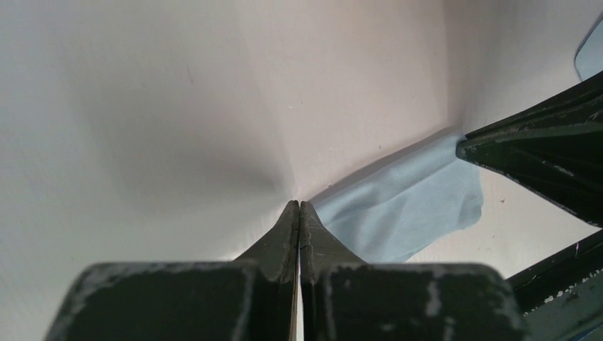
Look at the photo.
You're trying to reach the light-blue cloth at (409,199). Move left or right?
Right for the light-blue cloth at (409,199).

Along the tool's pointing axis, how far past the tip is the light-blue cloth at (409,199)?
It's 2.8 cm.

